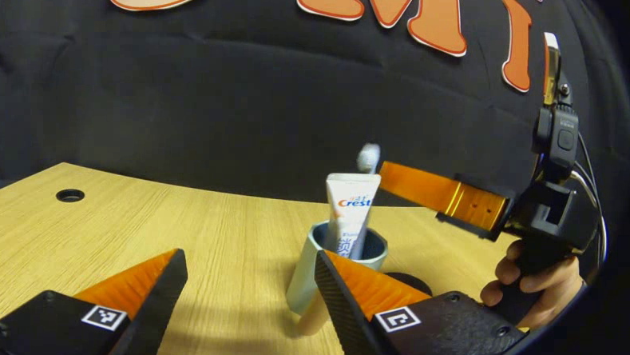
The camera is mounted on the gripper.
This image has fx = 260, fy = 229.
How far does pixel (429, 21) lie from the point of view of this shot in mm?

About 389 mm.

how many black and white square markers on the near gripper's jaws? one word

two

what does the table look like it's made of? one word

wood

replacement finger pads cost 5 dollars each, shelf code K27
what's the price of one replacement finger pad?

5 dollars

How far is it from the pale wooden tabletop at (56, 245) over to pixel (429, 21) in mm?

About 776 mm.

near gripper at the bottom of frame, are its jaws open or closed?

open

